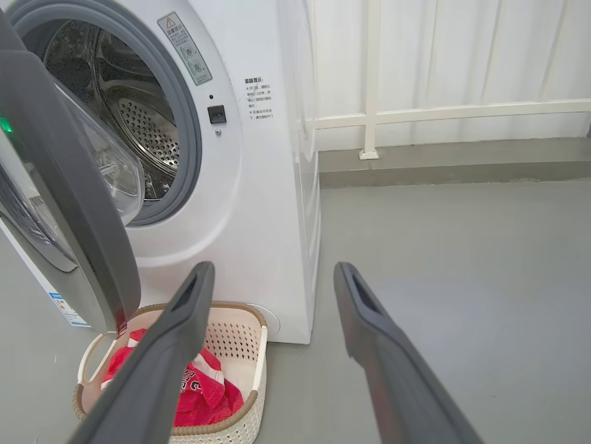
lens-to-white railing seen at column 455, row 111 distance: 129.5 cm
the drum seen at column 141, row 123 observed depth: 82.1 cm
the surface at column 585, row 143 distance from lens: 130.8 cm
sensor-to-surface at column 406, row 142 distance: 148.2 cm
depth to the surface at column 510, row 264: 83.2 cm
